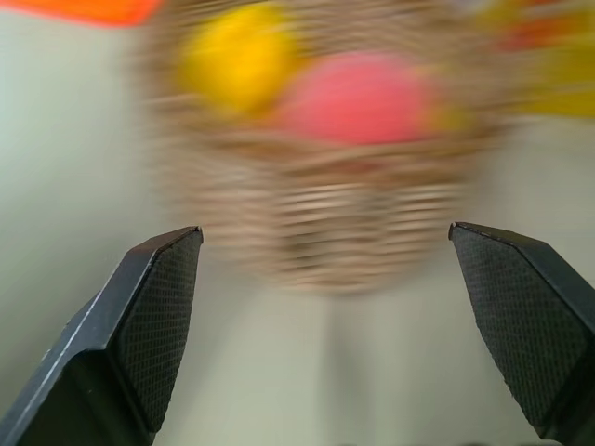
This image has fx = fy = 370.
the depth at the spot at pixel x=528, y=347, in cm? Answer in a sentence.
The distance from the camera to the spot at pixel x=528, y=347 is 7.0 cm.

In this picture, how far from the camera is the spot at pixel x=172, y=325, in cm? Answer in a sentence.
The z-distance from the camera to the spot at pixel x=172, y=325 is 7.6 cm.

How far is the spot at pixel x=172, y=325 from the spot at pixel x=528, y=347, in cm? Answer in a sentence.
Measured point to point, the spot at pixel x=172, y=325 and the spot at pixel x=528, y=347 are 7.1 cm apart.

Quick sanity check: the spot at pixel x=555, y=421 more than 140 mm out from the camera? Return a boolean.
false

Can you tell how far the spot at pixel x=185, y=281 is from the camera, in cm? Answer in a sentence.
The distance from the camera to the spot at pixel x=185, y=281 is 8.6 cm.

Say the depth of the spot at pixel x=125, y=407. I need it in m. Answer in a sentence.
In this image, the depth of the spot at pixel x=125, y=407 is roughly 0.062 m.

